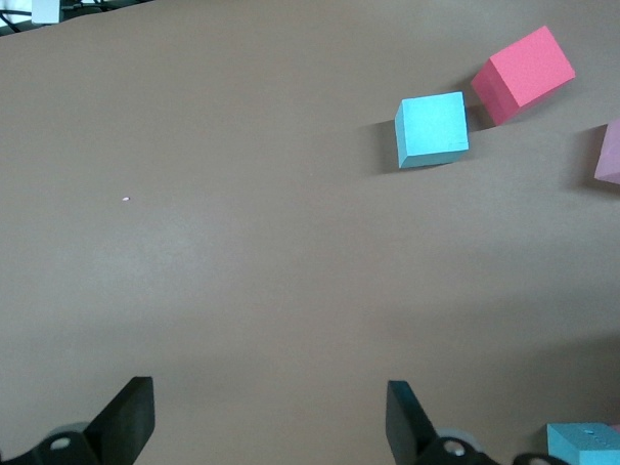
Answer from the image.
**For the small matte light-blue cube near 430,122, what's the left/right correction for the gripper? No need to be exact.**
right 15 cm

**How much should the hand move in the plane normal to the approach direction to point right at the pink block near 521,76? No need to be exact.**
right 23 cm, then up 21 cm

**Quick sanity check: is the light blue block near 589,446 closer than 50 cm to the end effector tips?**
yes

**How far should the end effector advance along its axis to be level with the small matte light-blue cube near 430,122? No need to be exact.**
25 cm

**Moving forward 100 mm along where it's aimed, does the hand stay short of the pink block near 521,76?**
yes

